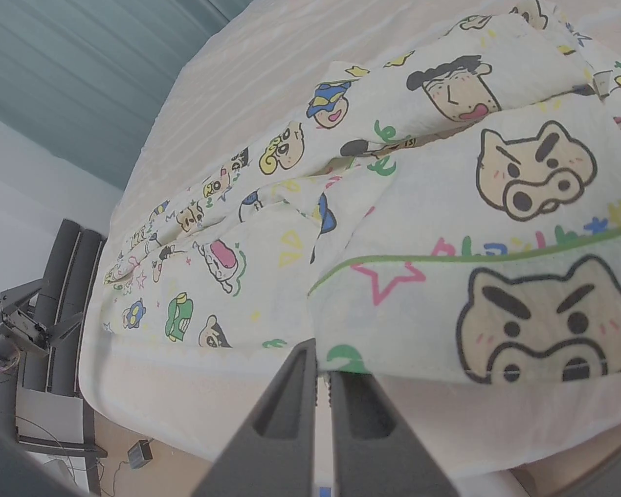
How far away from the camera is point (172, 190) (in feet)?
1.214

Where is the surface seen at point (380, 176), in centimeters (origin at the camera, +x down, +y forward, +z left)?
(-3.2, 10.9, -3.2)

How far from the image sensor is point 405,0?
19.9cm

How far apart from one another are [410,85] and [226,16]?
5.022 feet

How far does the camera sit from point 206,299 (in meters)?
0.197

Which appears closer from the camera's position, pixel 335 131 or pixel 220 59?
pixel 335 131

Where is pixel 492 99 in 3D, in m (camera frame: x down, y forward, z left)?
(-0.067, 0.089, -0.087)

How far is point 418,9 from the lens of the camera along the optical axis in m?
0.180

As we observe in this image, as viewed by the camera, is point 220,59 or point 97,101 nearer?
point 220,59

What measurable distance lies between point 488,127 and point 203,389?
0.253m

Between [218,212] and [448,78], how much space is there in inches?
8.12

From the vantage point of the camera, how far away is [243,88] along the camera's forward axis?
1.173 ft

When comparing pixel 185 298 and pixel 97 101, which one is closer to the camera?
pixel 185 298

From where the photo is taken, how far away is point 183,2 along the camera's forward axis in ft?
2.849

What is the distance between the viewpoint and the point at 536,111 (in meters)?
0.072

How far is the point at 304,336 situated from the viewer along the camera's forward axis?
0.455ft

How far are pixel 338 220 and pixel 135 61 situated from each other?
1819mm

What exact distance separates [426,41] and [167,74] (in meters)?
1.703

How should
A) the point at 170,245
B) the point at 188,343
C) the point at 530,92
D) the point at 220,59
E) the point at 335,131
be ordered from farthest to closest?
the point at 220,59 > the point at 170,245 > the point at 188,343 > the point at 335,131 > the point at 530,92

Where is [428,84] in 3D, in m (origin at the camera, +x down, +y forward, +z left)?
(-0.088, 0.113, -0.066)

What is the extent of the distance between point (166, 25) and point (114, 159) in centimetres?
116.7

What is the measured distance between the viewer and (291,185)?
0.149 metres

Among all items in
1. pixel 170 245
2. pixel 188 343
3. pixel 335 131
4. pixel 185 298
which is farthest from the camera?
pixel 170 245
